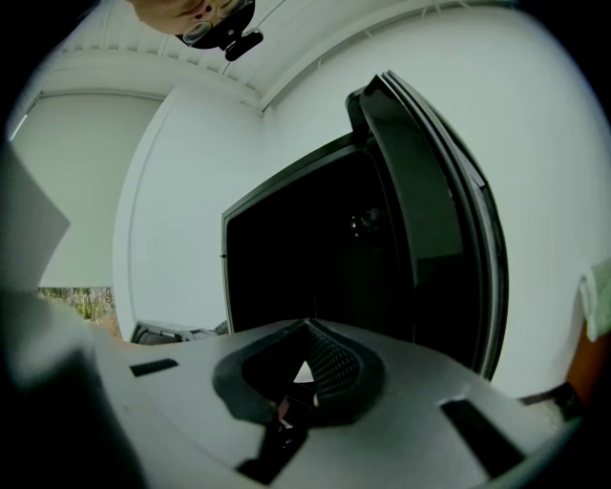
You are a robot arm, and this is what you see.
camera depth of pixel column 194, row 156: 0.790 meters
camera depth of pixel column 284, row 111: 1.156 meters
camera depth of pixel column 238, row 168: 1.037 meters
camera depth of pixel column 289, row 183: 0.204 meters
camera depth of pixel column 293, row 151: 1.009 meters
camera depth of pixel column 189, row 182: 0.761 meters
